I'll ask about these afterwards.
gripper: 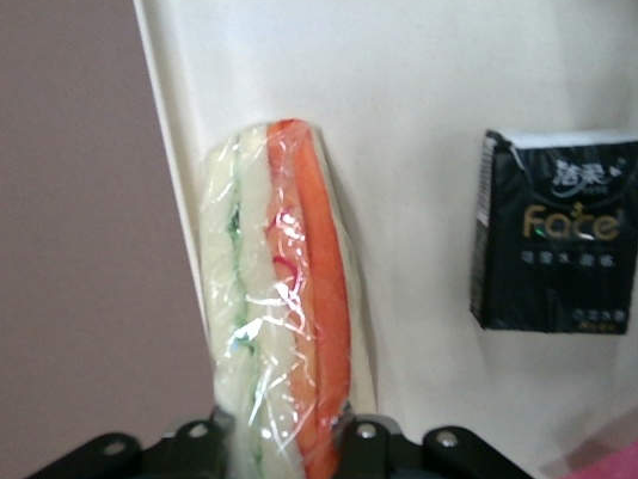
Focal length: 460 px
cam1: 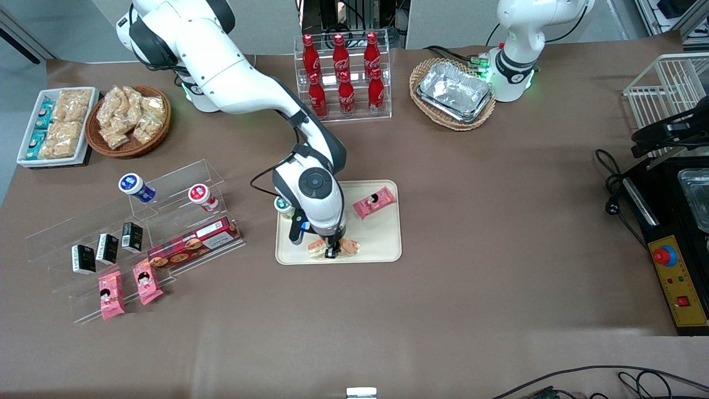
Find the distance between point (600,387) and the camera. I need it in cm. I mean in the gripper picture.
Estimated at 19.7 cm.
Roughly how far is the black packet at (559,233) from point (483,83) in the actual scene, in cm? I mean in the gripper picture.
About 6.5 cm apart.
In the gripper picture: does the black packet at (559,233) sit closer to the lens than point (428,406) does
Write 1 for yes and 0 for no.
1
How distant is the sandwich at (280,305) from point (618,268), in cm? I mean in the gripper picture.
Roughly 11.8 cm in a straight line.
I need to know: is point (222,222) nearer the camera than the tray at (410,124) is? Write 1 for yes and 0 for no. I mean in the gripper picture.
1
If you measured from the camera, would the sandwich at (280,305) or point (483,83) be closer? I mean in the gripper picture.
The sandwich at (280,305), I think.
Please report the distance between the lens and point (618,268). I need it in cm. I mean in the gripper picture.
About 15.9 cm.
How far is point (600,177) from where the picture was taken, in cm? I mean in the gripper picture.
I'd estimate 15.4 cm.
